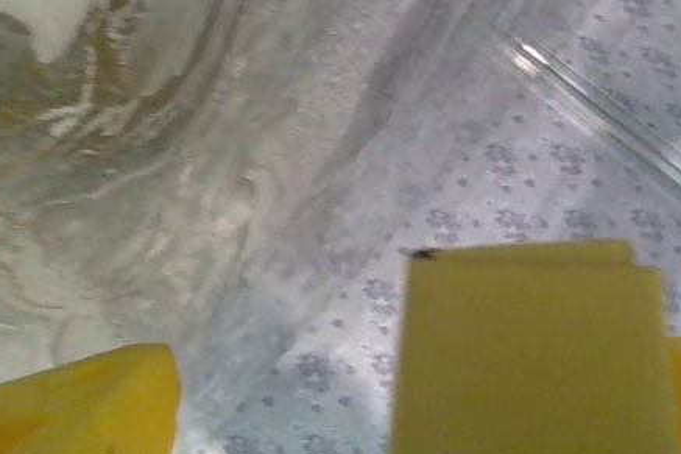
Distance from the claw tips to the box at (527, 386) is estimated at 3.2 cm.
